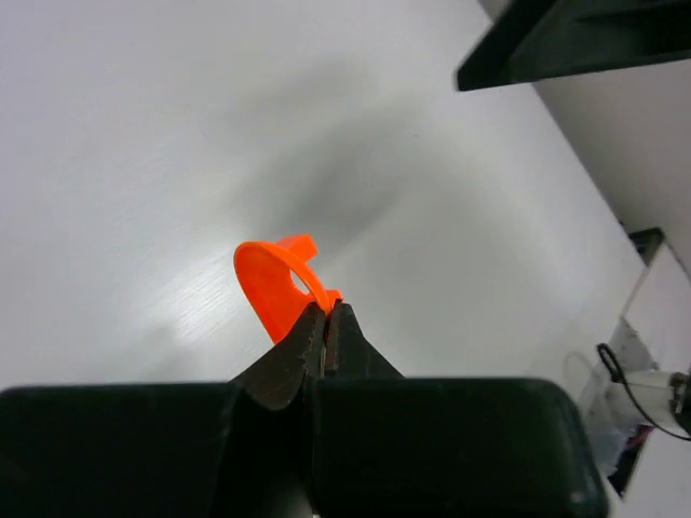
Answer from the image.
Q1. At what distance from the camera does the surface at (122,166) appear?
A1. 33.8 cm

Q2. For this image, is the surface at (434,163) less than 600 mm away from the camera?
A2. Yes

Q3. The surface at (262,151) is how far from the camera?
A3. 39.9 cm

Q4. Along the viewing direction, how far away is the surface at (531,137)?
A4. 60.1 cm

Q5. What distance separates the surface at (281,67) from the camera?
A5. 42.8 cm

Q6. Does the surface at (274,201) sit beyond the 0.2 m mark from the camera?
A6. Yes

